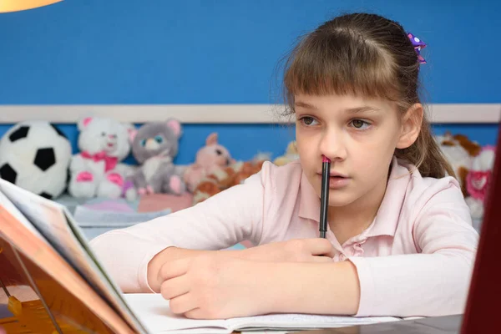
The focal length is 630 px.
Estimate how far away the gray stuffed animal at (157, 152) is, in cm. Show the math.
Edges: (157, 121), (157, 193)
Real size ≈ 29.3 cm
Size in pixels = 193 − 121 = 72 px
Depth = focal length × real size / size in pixels = 630 × 29.3 / 72 = 256.4 cm
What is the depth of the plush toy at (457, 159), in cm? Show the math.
Edges: (435, 135), (467, 196)
Real size ≈ 26.1 cm
Size in pixels = √((467 − 435)² + (196 − 135)²) = 69 px
Depth = focal length × real size / size in pixels = 630 × 26.1 / 69 = 238.3 cm
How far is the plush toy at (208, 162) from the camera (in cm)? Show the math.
Edges: (184, 181), (227, 149)
Real size ≈ 21.7 cm
Size in pixels = √((227 − 184)² + (181 − 149)²) = 54 px
Depth = focal length × real size / size in pixels = 630 × 21.7 / 54 = 253.2 cm
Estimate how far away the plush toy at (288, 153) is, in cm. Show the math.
Edges: (295, 141), (275, 164)
Real size ≈ 12.0 cm
Size in pixels = √((295 − 275)² + (164 − 141)²) = 30 px
Depth = focal length × real size / size in pixels = 630 × 12.0 / 30 = 252.0 cm
